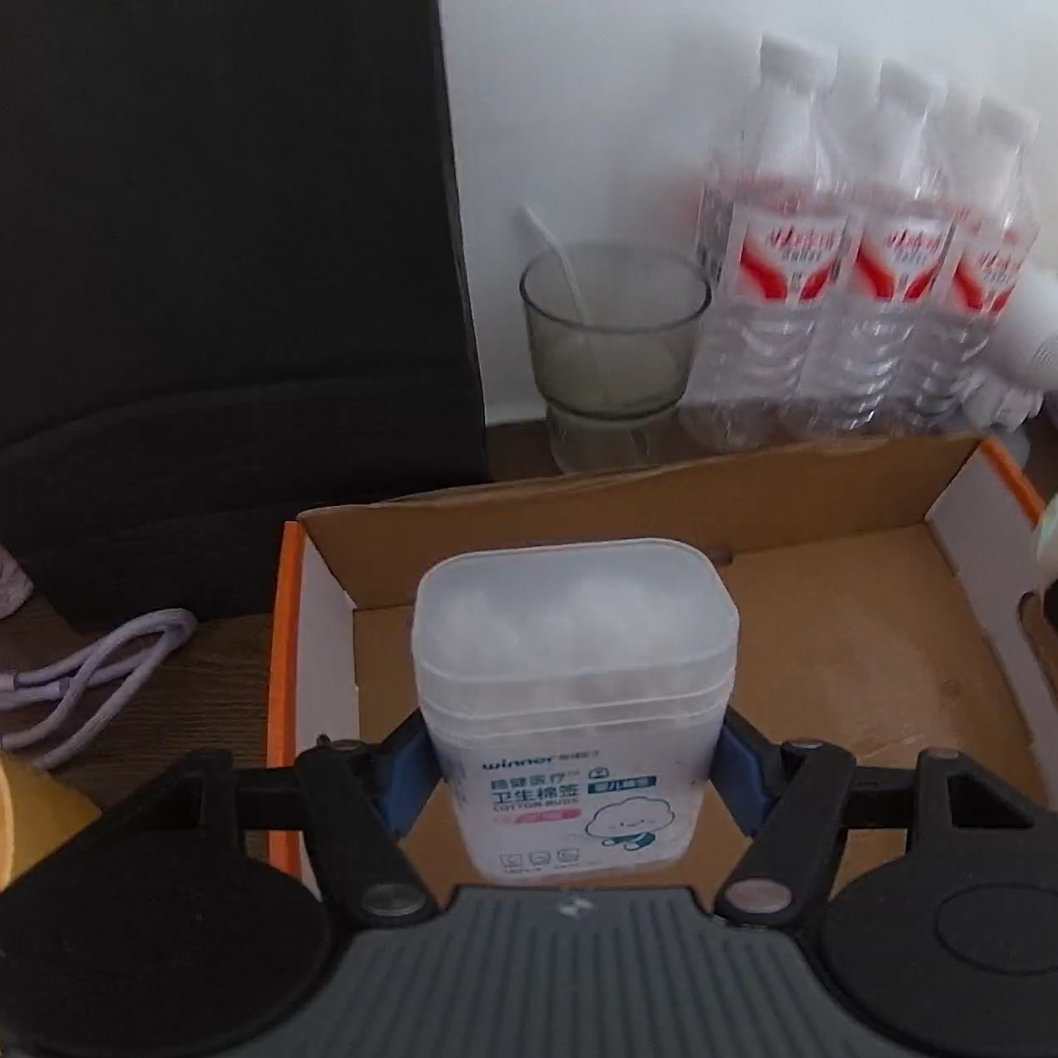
Find the true width of the frosted plastic cotton-swab tub.
0.057 metres.
Can you tell how far the frosted plastic cotton-swab tub is from the camera?
0.108 metres.
